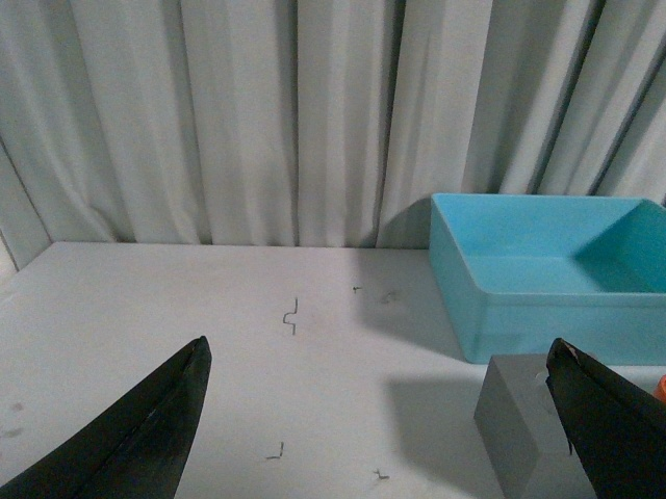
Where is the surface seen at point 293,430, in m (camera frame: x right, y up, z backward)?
(-0.036, -0.162, -0.383)

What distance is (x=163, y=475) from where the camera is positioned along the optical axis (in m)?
0.079

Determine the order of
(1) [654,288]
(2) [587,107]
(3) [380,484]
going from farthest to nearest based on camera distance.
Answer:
(1) [654,288] > (2) [587,107] > (3) [380,484]

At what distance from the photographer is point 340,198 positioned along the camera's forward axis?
1.978 ft

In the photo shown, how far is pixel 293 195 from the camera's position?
2.002ft

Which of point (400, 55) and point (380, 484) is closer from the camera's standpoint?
point (380, 484)

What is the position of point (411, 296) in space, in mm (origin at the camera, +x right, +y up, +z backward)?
(104, -54, -552)

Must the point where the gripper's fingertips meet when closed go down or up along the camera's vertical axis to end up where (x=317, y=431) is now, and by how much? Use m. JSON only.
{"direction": "down", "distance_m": 0.141}

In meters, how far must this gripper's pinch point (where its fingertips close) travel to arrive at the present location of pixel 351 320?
0.418

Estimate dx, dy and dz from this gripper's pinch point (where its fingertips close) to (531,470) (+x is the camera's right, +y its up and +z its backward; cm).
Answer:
(12.9, -12.8, -18.4)

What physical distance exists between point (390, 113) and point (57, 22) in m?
0.415

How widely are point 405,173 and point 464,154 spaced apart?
0.273 ft

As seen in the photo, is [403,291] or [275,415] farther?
[403,291]

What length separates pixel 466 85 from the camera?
1.660 feet

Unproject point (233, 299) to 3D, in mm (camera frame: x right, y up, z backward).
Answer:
(-131, -58, -546)

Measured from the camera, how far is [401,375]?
0.439 meters

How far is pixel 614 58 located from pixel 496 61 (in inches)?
5.19

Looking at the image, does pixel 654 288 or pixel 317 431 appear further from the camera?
pixel 654 288

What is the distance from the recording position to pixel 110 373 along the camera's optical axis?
0.441 metres

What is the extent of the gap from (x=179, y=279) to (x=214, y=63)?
0.287m

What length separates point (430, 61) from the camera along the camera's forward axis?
1.581 feet

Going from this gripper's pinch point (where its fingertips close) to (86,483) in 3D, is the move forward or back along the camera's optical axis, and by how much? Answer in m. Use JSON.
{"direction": "back", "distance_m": 0.042}

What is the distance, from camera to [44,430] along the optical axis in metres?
0.380

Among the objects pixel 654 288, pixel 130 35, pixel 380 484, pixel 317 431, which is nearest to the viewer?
pixel 380 484

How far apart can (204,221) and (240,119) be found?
0.182m

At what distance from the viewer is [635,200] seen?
23.17 inches

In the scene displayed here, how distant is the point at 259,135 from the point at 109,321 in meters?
0.302
